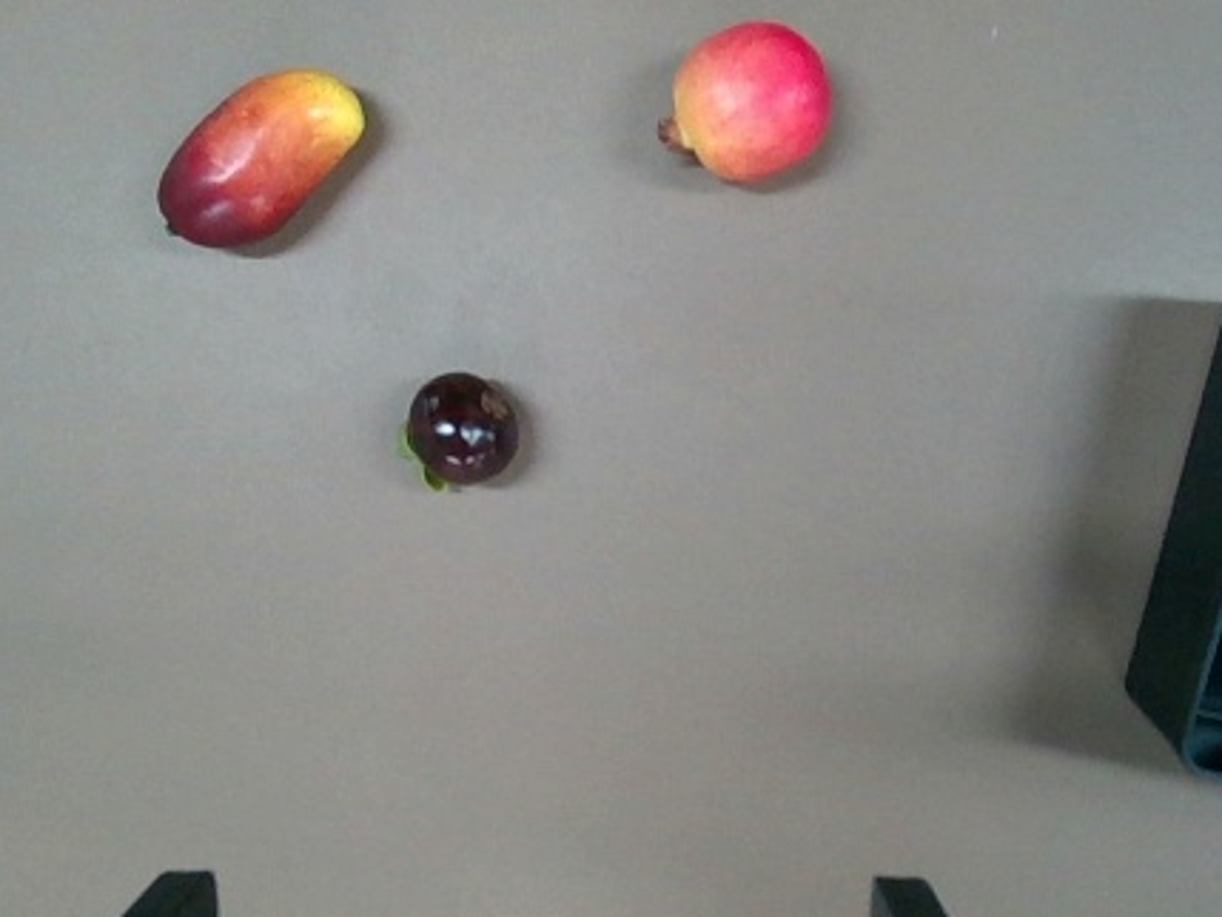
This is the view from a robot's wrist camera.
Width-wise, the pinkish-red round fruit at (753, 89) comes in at 0.077 meters.
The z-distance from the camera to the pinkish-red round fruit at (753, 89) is 0.527 meters.
